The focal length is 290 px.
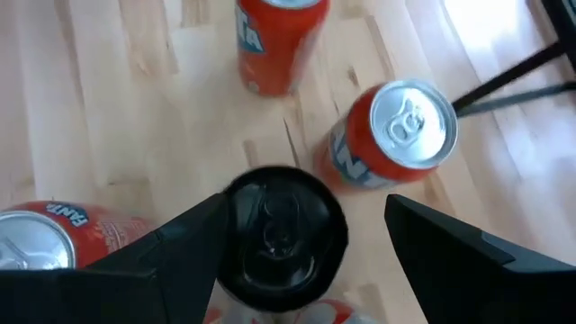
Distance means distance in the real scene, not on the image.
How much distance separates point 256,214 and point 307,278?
3.1 centimetres

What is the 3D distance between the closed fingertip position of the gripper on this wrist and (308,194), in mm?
9

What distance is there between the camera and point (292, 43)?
0.660ft

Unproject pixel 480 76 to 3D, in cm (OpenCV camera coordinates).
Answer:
(22.0, -9.4, 33.0)

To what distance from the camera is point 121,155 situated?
260 mm

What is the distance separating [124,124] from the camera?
26.6 cm

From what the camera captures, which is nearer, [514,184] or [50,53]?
[50,53]

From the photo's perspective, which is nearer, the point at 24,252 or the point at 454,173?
the point at 24,252

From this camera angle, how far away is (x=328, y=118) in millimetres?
294

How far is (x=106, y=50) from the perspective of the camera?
0.914 feet

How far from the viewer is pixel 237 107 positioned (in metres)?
0.28

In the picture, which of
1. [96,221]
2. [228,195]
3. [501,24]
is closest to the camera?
[228,195]

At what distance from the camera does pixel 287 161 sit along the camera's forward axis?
0.916 feet

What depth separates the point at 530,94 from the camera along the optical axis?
33.4 cm

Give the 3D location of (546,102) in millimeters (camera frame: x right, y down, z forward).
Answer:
(301, -66, 335)

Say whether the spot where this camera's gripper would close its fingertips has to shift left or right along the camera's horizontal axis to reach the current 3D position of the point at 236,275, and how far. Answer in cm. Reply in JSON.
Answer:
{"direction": "left", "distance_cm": 2.9}

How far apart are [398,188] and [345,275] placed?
0.323ft

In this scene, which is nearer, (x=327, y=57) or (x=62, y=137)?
(x=62, y=137)

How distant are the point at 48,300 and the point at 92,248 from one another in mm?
126

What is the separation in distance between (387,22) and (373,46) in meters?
0.04

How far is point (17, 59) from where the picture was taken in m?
0.27

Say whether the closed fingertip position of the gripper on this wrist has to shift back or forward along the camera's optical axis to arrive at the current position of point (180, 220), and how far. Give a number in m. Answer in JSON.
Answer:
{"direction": "back", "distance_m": 0.028}

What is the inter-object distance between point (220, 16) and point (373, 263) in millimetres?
287

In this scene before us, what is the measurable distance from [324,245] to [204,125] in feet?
0.64

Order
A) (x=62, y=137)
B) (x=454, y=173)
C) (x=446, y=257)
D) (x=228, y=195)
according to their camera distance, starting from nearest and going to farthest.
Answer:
(x=446, y=257), (x=228, y=195), (x=62, y=137), (x=454, y=173)

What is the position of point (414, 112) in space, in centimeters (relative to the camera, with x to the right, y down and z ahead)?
(7.4, -2.7, 17.0)

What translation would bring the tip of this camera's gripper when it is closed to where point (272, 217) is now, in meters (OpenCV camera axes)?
(-0.016, 0.004, 0.004)
